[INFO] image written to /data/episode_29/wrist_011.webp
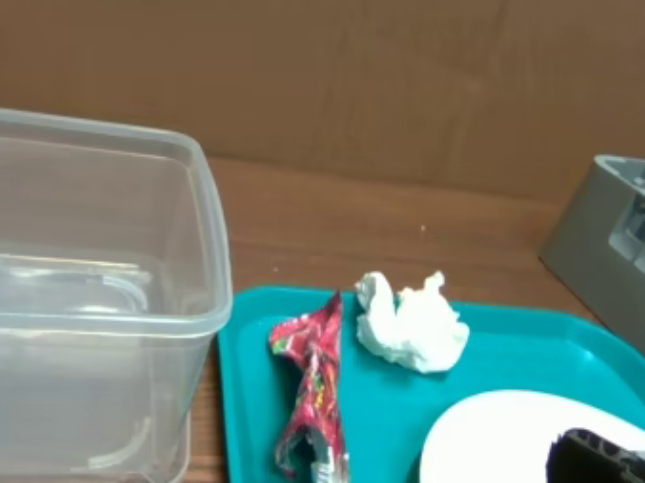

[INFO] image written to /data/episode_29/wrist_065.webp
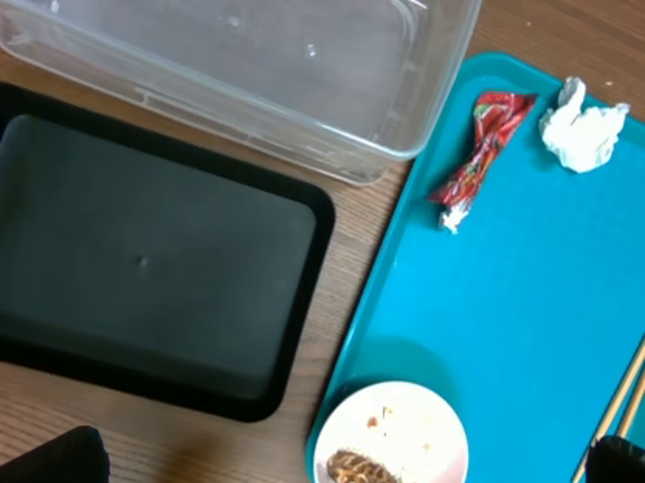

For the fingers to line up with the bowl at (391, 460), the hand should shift 3.5 centimeters to the right.
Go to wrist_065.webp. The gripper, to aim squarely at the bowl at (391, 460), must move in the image down.
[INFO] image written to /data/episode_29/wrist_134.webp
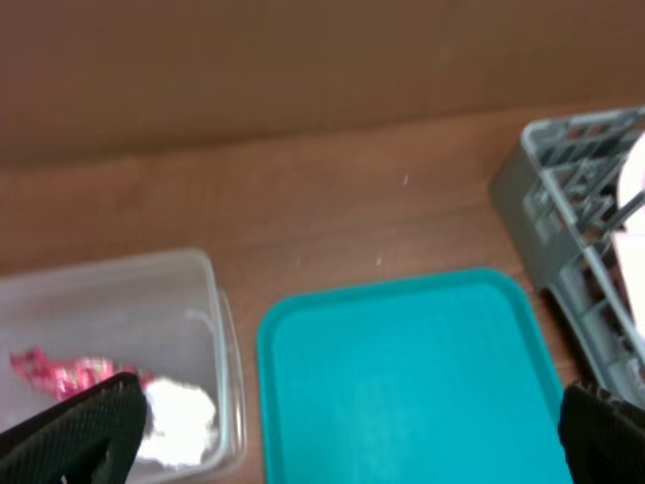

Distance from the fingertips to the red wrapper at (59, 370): 43.2 centimeters.
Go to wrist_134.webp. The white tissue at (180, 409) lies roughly 36.3 centimeters from the fingertips.
